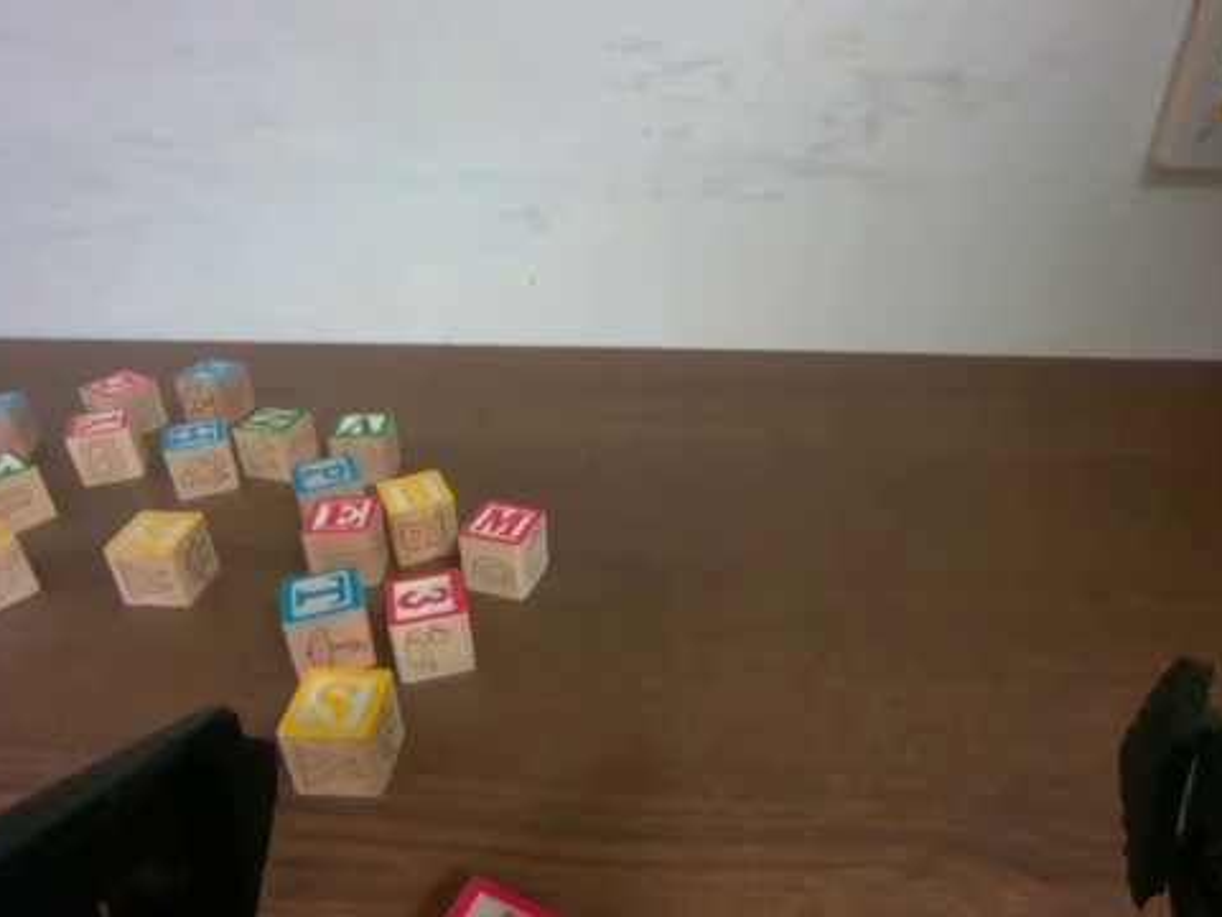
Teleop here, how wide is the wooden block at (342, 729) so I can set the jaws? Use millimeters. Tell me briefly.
The true width of the wooden block at (342, 729) is 42 mm.
